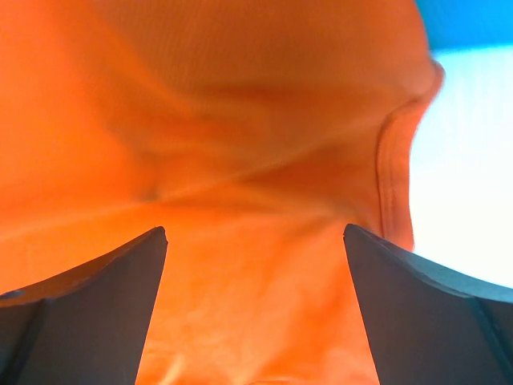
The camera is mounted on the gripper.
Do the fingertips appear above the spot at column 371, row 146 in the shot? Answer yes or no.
No
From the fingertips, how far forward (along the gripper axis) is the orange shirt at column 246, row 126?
4.8 cm
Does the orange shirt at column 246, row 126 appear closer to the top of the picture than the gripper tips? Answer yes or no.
Yes
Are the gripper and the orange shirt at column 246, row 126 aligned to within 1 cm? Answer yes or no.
No
